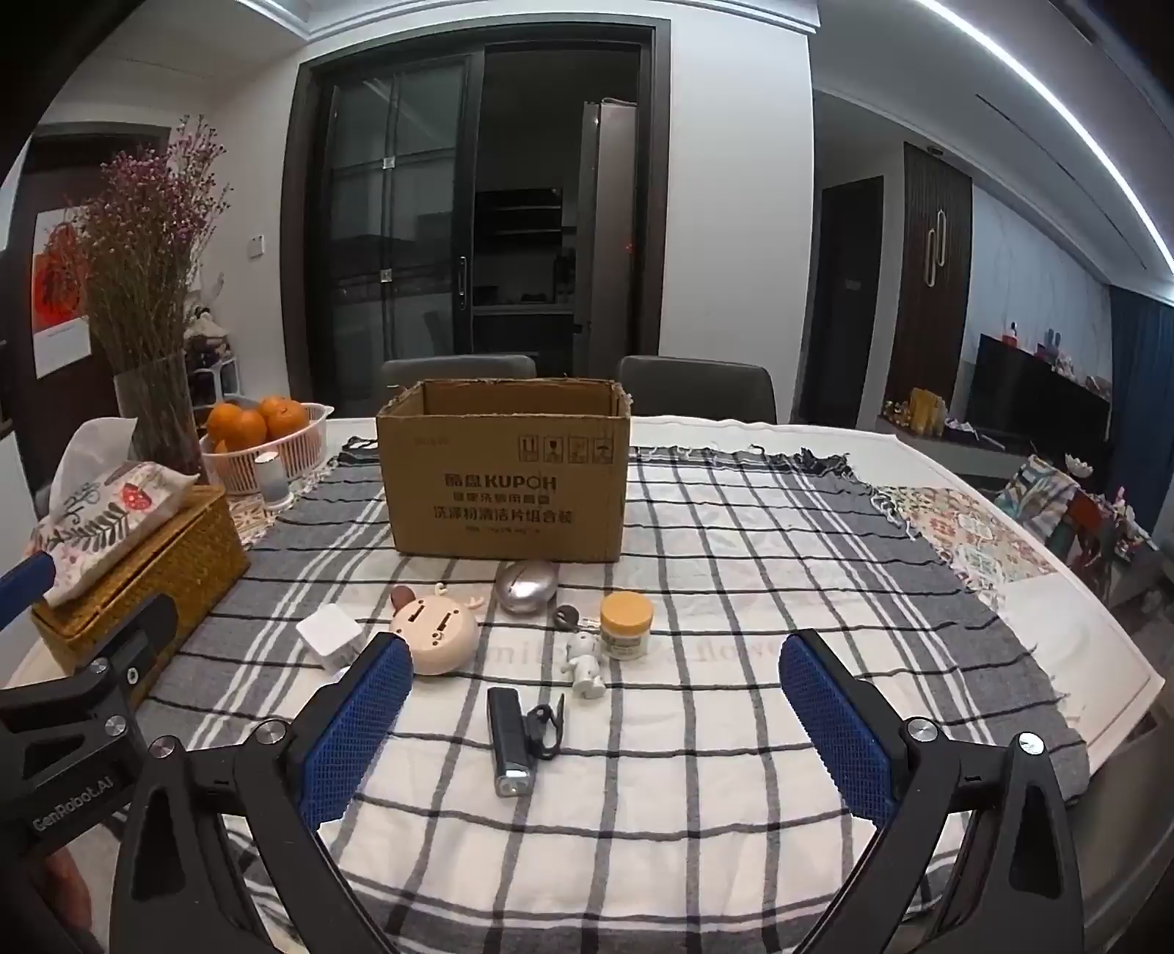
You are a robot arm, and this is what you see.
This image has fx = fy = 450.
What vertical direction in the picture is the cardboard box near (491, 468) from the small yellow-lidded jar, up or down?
up
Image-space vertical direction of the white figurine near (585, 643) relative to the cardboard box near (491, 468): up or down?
down
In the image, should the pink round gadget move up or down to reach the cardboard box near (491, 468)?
up
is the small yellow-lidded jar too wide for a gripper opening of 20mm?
yep
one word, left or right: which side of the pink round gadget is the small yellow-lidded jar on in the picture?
right
